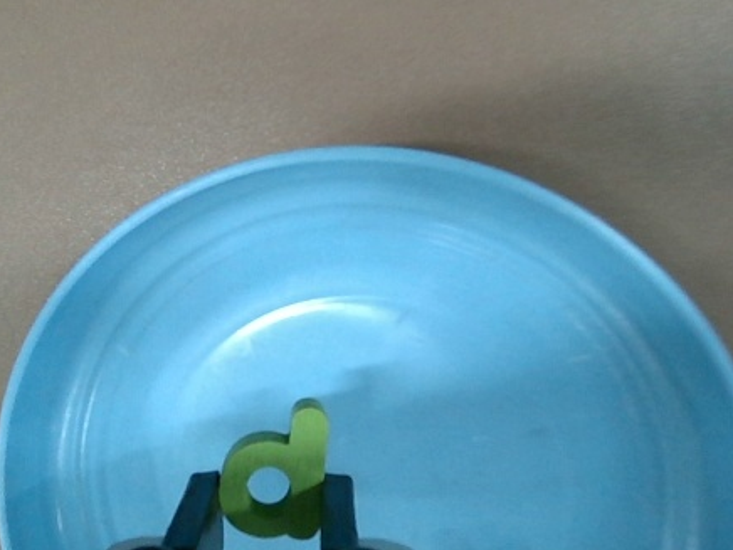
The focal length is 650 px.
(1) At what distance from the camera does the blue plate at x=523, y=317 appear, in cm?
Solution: about 17.4 cm
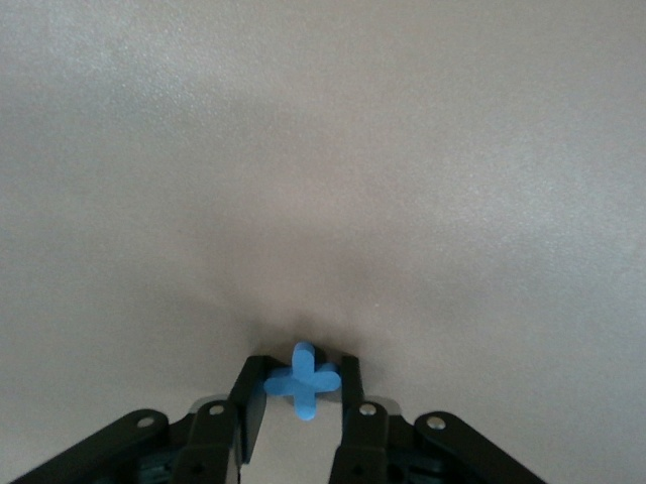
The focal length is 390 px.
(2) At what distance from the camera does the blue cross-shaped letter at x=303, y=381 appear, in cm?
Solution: about 14.8 cm
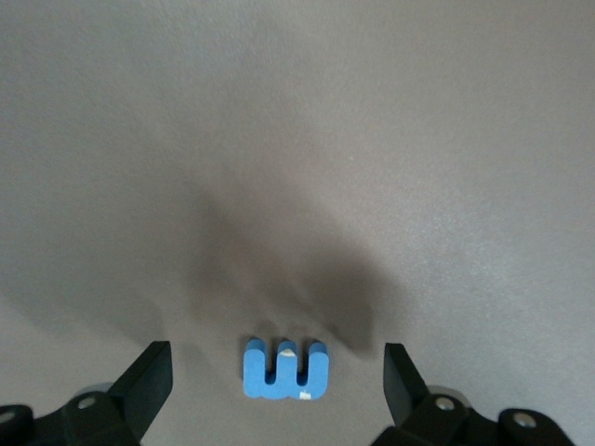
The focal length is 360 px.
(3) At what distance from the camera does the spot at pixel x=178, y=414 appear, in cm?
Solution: about 16.6 cm
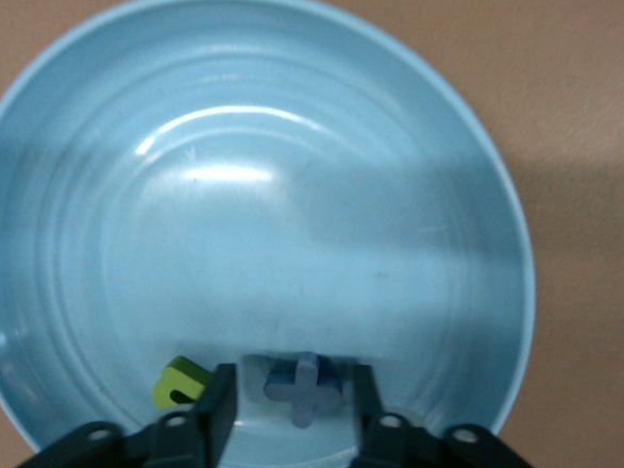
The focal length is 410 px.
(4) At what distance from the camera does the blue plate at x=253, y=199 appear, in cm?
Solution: about 15.4 cm
